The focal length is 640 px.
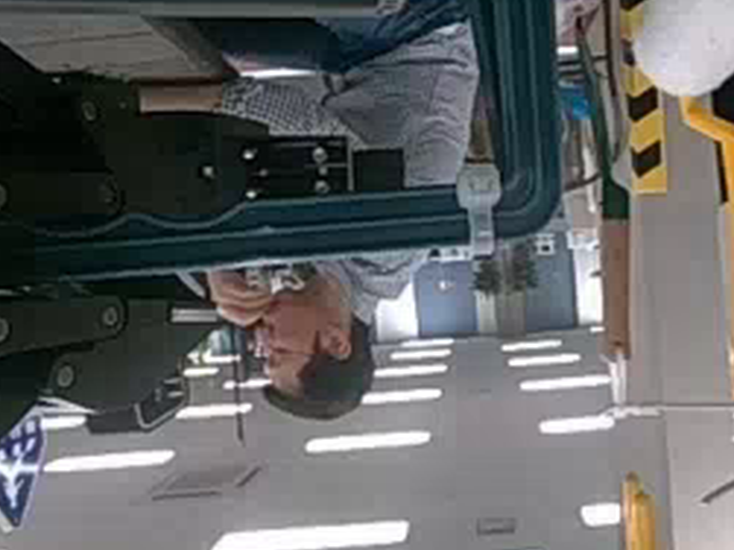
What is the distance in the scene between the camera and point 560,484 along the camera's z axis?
3688mm

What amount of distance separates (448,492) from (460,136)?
3.046m

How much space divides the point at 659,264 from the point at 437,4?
1.180m

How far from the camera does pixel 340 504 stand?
3923mm

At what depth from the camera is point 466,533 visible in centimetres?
335.9

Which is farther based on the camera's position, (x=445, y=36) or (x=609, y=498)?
(x=609, y=498)

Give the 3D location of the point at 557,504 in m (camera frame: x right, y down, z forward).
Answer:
(1.086, 1.320, 3.472)

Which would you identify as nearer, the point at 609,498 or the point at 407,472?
the point at 609,498

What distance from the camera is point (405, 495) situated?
12.748 feet

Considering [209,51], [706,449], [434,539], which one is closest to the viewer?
[209,51]

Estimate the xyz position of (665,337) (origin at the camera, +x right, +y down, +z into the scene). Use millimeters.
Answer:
(932, 197, 1862)

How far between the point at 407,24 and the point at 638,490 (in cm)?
99.6

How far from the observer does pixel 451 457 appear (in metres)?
4.279

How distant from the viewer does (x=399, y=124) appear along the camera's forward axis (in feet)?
3.982

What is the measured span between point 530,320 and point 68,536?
418.4 centimetres

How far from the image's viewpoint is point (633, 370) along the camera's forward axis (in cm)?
209.5

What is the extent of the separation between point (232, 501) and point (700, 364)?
3.227m

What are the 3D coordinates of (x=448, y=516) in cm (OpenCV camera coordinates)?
(47.3, 138.6, 356.9)

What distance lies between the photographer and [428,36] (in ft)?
3.959

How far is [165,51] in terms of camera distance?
2.508 feet

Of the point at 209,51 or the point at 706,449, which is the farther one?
the point at 706,449

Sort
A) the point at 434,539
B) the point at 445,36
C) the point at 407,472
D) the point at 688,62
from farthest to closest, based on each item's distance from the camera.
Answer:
the point at 407,472 → the point at 434,539 → the point at 445,36 → the point at 688,62

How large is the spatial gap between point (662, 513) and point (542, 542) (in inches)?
53.31
